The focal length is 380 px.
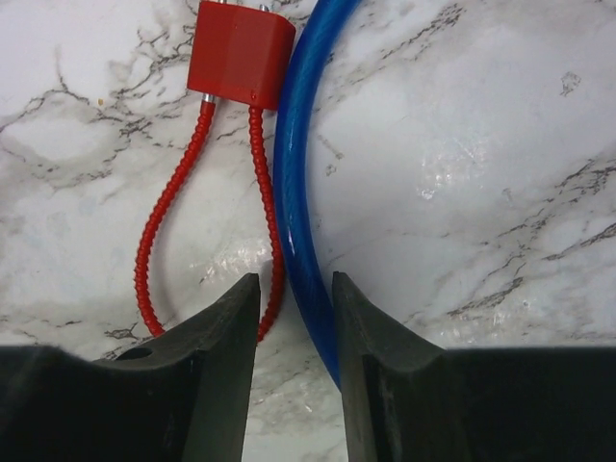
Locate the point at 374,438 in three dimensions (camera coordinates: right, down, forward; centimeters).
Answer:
(1.1, 3.5, 6.4)

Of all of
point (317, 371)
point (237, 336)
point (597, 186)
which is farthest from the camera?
point (317, 371)

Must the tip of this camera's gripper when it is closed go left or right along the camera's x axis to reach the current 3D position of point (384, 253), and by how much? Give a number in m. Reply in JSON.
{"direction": "right", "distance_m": 0.035}

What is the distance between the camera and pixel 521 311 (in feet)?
0.469

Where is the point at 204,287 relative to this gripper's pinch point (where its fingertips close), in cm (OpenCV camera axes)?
(-4.0, 0.4, 1.4)

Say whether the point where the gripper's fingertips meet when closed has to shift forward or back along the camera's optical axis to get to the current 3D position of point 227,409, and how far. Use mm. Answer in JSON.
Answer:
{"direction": "back", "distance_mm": 56}

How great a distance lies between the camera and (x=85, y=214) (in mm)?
169

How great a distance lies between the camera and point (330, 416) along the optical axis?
16.1cm

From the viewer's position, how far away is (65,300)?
0.577 ft

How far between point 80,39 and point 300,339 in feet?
0.519

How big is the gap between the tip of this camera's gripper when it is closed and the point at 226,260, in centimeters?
3.2

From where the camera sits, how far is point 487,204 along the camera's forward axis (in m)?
0.141

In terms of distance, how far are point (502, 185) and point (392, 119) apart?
4.8cm

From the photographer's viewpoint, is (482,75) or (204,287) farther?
(204,287)

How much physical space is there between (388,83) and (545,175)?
0.067 metres

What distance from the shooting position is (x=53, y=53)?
0.532 feet

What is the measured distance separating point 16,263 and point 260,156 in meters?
0.132

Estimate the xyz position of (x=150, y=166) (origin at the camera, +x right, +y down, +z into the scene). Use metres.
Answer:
(-0.068, -0.028, 0.161)

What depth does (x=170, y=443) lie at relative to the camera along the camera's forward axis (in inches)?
2.48

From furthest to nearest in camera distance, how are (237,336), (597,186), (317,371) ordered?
(317,371)
(597,186)
(237,336)

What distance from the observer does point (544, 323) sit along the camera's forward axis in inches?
5.60

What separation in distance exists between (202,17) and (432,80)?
3.37 inches

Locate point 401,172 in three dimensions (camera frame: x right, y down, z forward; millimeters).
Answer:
(35, -23, 144)

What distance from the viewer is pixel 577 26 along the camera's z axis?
129mm

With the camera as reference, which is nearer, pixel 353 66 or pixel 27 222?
pixel 353 66
